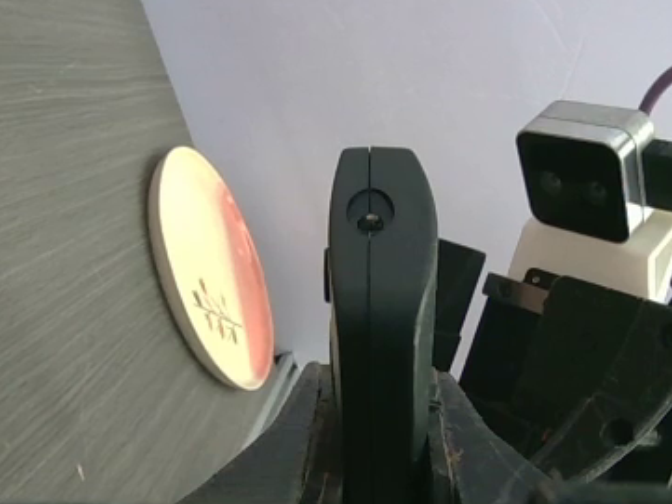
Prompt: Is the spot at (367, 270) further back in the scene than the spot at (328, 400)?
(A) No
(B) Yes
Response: (A) No

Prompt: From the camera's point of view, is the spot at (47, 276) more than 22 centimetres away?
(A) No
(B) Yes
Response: (B) Yes

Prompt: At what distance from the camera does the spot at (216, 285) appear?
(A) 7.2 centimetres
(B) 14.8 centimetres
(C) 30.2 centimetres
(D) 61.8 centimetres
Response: (D) 61.8 centimetres

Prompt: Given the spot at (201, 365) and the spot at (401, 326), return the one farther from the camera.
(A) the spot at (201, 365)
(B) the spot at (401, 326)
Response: (A) the spot at (201, 365)

